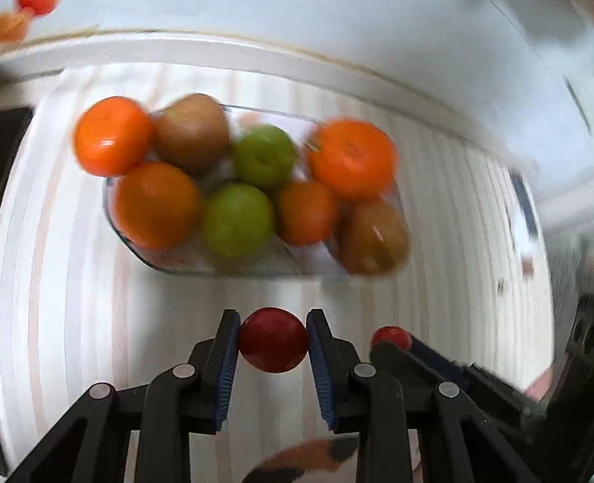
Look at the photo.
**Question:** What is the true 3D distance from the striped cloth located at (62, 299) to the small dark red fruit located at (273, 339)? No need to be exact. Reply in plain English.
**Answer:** Straight-line distance, the striped cloth located at (62, 299) to the small dark red fruit located at (273, 339): 19 cm.

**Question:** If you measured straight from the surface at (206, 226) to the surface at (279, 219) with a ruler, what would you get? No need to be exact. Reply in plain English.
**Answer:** The Euclidean distance from the surface at (206, 226) to the surface at (279, 219) measures 5 cm.

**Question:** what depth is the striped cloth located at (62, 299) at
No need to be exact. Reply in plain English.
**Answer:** The range from the camera to the striped cloth located at (62, 299) is 16 cm.

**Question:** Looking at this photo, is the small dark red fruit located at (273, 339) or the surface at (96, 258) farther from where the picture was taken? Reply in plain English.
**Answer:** As for the small dark red fruit located at (273, 339) and the surface at (96, 258), the farther away is the surface at (96, 258).

